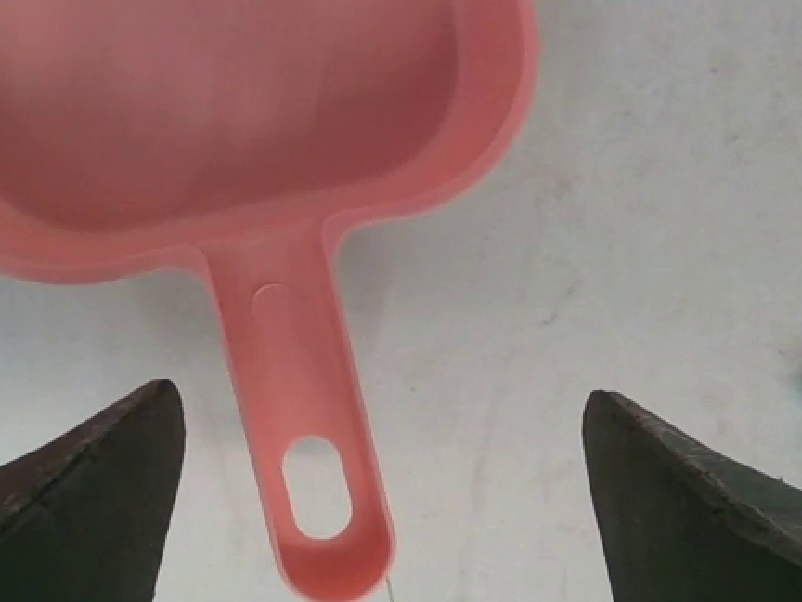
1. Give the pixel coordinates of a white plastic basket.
This image doesn't seem to have a white plastic basket in it.
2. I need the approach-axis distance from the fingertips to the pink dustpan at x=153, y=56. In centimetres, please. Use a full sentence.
Along the gripper's pointing direction, the pink dustpan at x=153, y=56 lies ahead of the fingertips by 8.3 centimeters.
